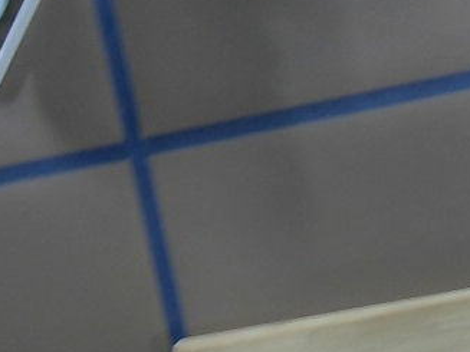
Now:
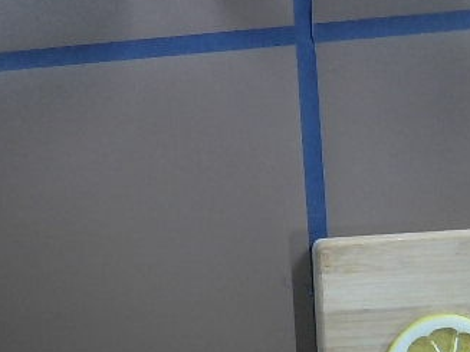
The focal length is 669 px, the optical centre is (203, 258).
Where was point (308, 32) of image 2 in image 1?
[141, 146]
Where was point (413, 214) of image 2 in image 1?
[265, 308]
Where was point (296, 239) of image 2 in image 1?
[157, 343]
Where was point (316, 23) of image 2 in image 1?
[147, 137]
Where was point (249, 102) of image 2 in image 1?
[93, 220]
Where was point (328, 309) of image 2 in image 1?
out of view
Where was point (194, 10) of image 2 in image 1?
[28, 138]
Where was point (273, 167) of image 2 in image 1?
[125, 279]
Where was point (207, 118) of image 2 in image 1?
[55, 240]
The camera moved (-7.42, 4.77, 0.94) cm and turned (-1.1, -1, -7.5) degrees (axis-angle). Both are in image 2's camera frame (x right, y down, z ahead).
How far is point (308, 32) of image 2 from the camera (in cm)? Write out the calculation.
In image 1: (141, 146)
Lens distortion: small
Without the rotation = (141, 146) rotated by (1.1, 1, 7.5) degrees = (169, 127)
Shift in x = 169 - 308 = -139 px
Pixels from centre = 169 - 203 = -34 px
Depth = (focal length * move right - pixels from centre * move ahead) / shift = (669 * (-7.42) - (-34) * 0.94) / (-139) = (-4963.98 - (-31.96)) / (-139) = -4932.02 / (-139) = 35.5 cm
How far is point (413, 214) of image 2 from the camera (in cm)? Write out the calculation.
In image 1: (265, 308)
Lens distortion: small
Without the rotation = (265, 308) rotated by (1.1, 1, 7.5) degrees = (270, 304)
Shift in x = 270 - 413 = -143 px
Pixels from centre = 270 - 203 = 67 px
Depth = (focal length * move right - pixels from centre * move ahead) / shift = (669 * (-7.42) - 67 * 0.94) / (-143) = (-4963.98 - 62.98) / (-143) = -5026.96 / (-143) = 35.2 cm
